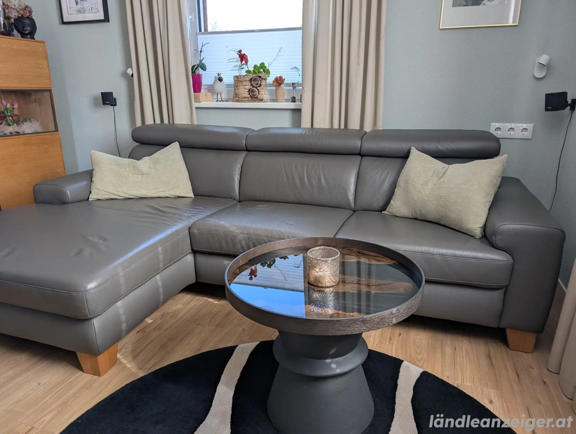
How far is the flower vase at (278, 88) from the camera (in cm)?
277.0
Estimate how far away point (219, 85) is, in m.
2.863
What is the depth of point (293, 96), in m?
2.708
